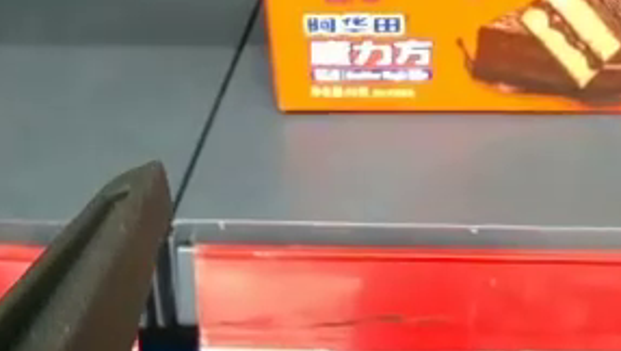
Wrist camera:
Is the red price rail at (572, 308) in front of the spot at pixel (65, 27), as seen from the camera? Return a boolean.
true
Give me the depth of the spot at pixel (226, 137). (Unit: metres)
about 0.296 metres
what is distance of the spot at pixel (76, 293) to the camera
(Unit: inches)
about 3.7 inches
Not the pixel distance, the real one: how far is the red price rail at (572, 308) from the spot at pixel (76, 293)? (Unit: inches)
about 7.5 inches
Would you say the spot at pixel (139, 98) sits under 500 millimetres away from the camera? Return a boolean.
true
